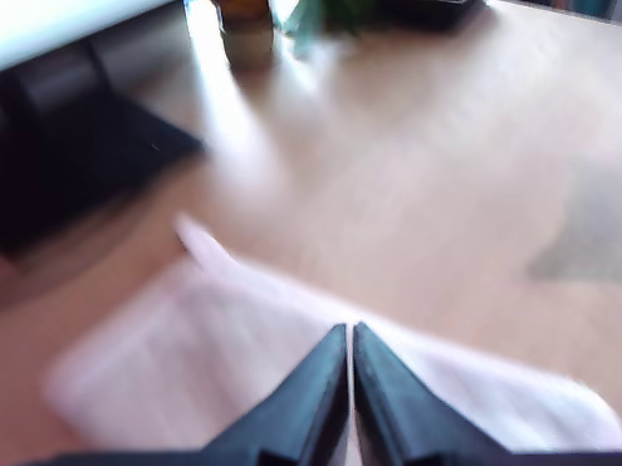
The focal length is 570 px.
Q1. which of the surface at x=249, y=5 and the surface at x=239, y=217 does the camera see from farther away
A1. The surface at x=249, y=5 lies farther out.

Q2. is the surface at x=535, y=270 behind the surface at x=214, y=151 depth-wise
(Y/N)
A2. N

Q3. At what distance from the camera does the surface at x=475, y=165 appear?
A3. Its depth is about 46.7 cm.

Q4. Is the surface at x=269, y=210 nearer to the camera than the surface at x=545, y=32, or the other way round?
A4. Going with the surface at x=269, y=210.

